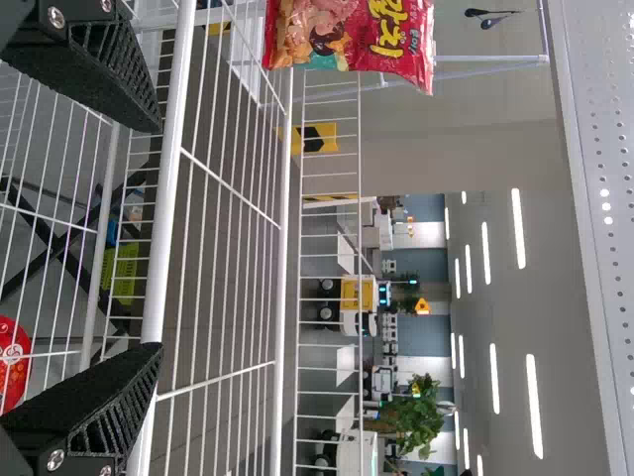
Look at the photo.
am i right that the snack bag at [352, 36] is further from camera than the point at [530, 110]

no

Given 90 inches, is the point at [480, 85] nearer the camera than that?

yes

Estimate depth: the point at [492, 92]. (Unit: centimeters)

Approximately 152.4 centimeters.

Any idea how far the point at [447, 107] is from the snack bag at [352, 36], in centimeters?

My estimate is 118.1 centimeters.

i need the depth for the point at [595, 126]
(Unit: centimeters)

Close to 45.5 centimeters.

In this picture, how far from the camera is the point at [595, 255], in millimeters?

It's 424 millimeters away.

